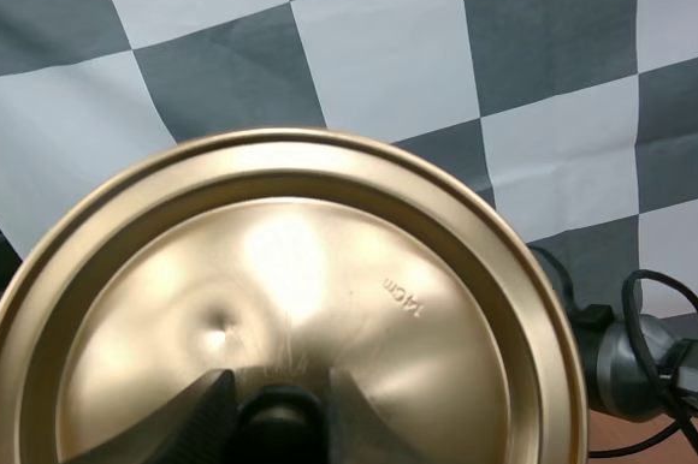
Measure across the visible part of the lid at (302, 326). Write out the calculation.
Physical size ≈ 17.2 cm
Opposite edges: (4, 297), (575, 354)
Apparent size = √((575 - 4)² + (354 - 297)²) = 574 px
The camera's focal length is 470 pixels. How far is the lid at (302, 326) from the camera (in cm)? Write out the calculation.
Distance = focal length · physical size / apparent size = 470 · 17.2 / 574 = 14.1 cm
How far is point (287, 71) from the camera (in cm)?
46.7
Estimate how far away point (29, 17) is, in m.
0.430
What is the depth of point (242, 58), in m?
0.459
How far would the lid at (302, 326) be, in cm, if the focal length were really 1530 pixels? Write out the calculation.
Distance = focal length · physical size / apparent size = 1530 · 17.2 / 574 = 45.8 cm
